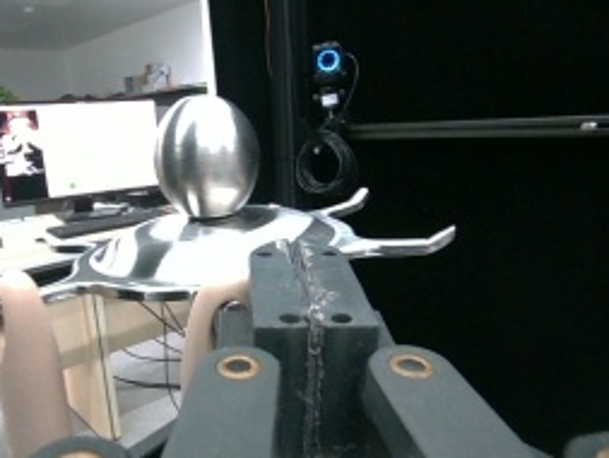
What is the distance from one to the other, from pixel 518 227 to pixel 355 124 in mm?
491

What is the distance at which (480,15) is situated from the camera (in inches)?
46.47

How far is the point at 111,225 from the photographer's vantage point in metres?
1.671

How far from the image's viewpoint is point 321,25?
1.437 m

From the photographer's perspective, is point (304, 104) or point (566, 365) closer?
point (566, 365)

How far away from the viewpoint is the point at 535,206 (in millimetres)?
1171

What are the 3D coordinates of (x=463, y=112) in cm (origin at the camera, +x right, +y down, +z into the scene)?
(35.7, -26.5, 124.4)

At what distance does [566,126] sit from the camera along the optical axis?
1.086m

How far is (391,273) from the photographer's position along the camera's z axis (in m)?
1.445

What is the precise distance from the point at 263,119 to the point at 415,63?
16.78 inches

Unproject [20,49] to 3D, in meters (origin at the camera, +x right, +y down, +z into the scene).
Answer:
(-3.250, -2.058, 5.716)

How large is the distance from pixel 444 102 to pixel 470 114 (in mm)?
71

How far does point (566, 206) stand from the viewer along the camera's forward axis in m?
1.132

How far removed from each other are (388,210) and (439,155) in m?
0.200

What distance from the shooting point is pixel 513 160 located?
1.183 metres

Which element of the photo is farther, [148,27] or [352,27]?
[148,27]

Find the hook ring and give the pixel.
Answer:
(222, 247)

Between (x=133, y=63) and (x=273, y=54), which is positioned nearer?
(x=273, y=54)
